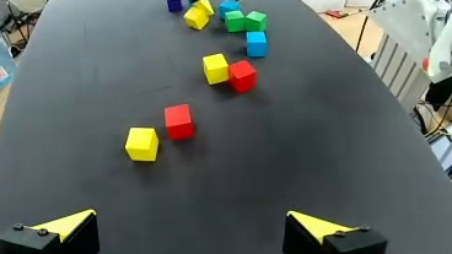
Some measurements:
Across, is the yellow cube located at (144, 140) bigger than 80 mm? No.
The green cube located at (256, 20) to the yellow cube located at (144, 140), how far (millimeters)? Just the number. 293
